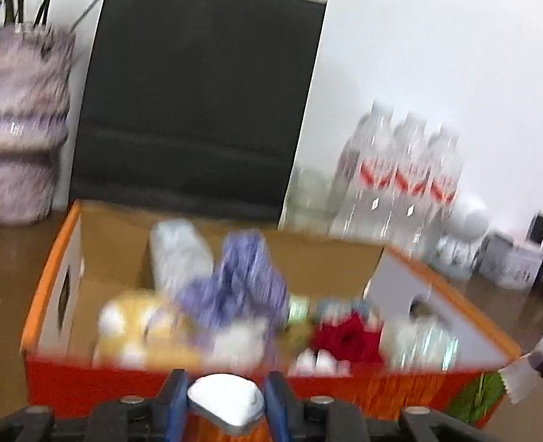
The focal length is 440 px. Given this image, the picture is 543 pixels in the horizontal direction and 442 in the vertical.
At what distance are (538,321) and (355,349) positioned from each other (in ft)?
1.477

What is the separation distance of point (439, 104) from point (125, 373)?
0.646 meters

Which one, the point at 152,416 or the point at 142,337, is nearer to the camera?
the point at 152,416

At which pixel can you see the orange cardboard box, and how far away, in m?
(125, 379), 0.181 m

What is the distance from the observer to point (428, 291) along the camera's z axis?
1.304 ft

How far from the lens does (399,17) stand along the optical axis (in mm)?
605

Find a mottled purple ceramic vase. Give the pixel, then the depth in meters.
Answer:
[19, 126], 0.428 meters

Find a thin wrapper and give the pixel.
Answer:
(519,379)

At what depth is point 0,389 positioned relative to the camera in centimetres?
22.3

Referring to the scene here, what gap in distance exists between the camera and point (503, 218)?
30.06 inches

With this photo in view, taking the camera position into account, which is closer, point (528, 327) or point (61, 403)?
point (61, 403)

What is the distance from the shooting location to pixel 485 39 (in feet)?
2.109

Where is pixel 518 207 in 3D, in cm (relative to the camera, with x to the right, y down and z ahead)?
(48.4, -4.0, 76.4)

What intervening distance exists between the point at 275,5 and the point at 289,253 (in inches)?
11.17

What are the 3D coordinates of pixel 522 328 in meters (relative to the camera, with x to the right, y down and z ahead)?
(0.356, 0.138, 0.532)

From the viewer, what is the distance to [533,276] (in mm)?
721

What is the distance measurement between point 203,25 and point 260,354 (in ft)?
1.195

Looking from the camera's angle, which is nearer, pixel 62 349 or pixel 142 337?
pixel 142 337

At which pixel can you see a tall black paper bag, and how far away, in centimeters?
[199, 102], 48.0 centimeters

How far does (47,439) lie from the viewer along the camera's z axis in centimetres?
7.6

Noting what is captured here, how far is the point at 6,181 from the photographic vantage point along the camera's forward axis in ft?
1.482
